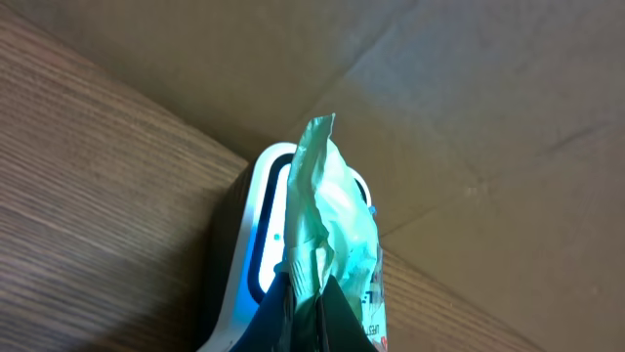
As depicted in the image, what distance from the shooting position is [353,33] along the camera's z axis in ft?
0.632

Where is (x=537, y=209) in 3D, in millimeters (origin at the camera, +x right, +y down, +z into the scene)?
(184, 29, 253)

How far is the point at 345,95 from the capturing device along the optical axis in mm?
223

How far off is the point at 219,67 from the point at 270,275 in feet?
0.505

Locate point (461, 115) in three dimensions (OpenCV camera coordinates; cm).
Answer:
(10.3, -4.0, 21.3)

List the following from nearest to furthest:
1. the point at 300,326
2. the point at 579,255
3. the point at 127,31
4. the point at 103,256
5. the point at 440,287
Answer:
the point at 300,326 → the point at 103,256 → the point at 127,31 → the point at 579,255 → the point at 440,287

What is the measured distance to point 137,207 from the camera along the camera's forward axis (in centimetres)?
20.5

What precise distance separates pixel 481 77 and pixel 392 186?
0.364ft

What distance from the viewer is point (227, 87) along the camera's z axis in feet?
0.785

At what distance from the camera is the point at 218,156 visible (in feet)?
0.863

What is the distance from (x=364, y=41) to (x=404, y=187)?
128 mm

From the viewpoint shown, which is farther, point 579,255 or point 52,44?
point 579,255

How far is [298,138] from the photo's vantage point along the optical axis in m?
0.257

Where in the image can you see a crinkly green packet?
(337, 225)

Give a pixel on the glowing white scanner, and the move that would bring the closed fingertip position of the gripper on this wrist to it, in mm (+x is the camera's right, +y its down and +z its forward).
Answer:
(256, 254), offset (-26, 5, 64)

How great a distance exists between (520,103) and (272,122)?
6.72 inches

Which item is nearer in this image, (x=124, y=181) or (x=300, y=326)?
(x=300, y=326)

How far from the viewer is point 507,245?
29.0 cm

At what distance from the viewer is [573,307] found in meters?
0.332
